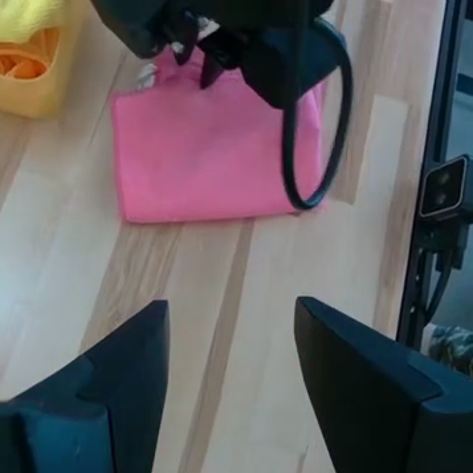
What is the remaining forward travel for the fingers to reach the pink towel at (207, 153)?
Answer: 24.9 centimetres
